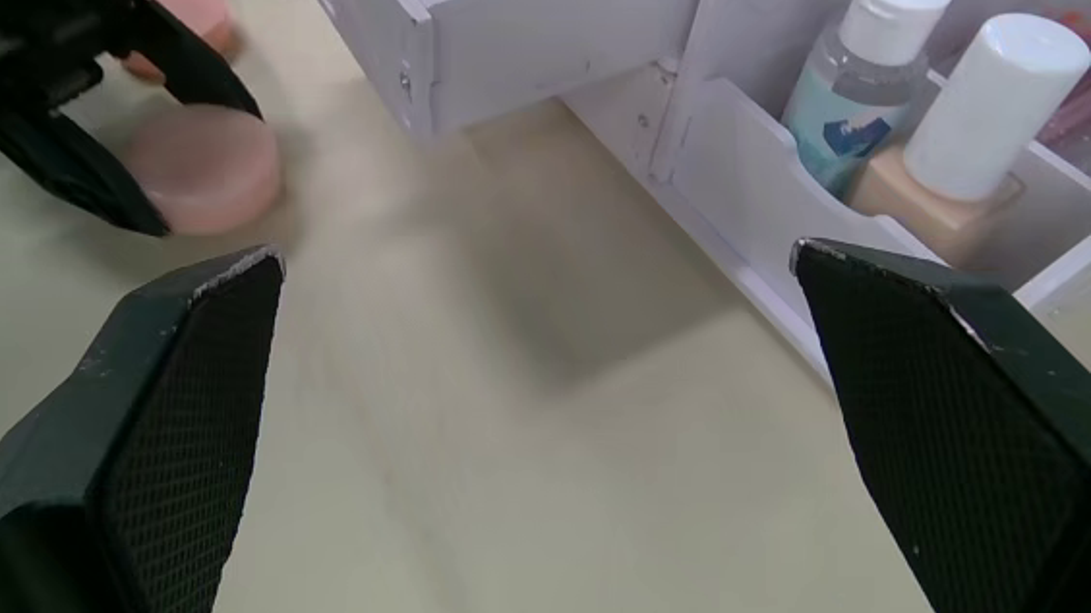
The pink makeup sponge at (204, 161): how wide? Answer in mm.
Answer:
51 millimeters
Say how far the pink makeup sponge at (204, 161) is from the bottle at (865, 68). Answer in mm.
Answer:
219 millimeters
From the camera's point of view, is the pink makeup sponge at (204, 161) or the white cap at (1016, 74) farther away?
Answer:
the pink makeup sponge
